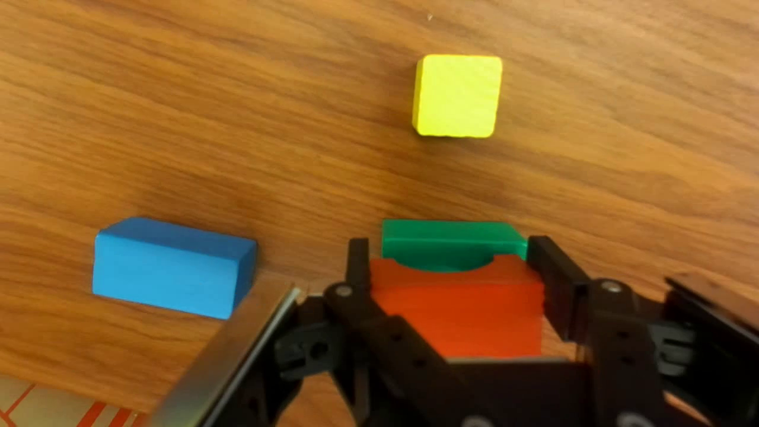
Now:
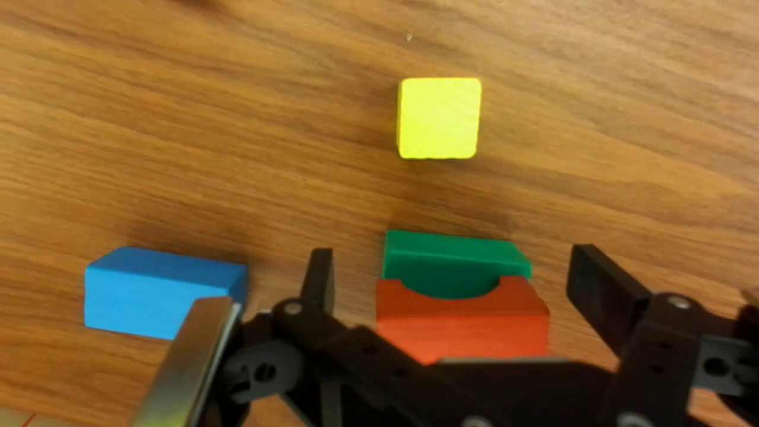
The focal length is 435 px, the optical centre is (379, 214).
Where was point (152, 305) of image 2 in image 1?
[161, 274]
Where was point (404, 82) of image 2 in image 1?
[425, 58]
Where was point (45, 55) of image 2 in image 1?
[65, 20]
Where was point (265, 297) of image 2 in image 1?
[273, 273]
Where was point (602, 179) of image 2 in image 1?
[614, 168]
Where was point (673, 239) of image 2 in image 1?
[683, 231]
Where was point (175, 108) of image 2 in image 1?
[192, 79]
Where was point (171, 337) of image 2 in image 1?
[181, 309]
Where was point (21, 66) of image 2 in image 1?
[40, 30]
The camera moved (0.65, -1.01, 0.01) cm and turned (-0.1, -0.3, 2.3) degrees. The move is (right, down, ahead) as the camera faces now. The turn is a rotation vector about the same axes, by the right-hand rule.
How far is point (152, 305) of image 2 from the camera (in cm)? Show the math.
Match in image 1: (161, 274)
Lens distortion: small
With the camera's turn undone = (161, 274) rotated by (0.1, 0.3, -2.3) degrees = (166, 282)
Parallax in y = 282 - 305 = -23 px
Pixels from centre = 282 - 214 = 68 px
Depth = (focal length * move down - pixels from centre * move ahead) / parallax = (435 * (-1.01) - 68 * 0.01) / (-23) = (-439.35 - 0.68) / (-23) = -440.03 / (-23) = 19.1 cm
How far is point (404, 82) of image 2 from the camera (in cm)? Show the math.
Match in image 1: (425, 58)
Lens distortion: small
With the camera's turn undone = (425, 58) rotated by (0.1, 0.3, -2.3) degrees = (421, 55)
Parallax in y = 55 - 82 = -27 px
Pixels from centre = 55 - 214 = -159 px
Depth = (focal length * move down - pixels from centre * move ahead) / parallax = (435 * (-1.01) - (-159) * 0.01) / (-27) = (-439.35 - (-1.59)) / (-27) = -437.76 / (-27) = 16.2 cm
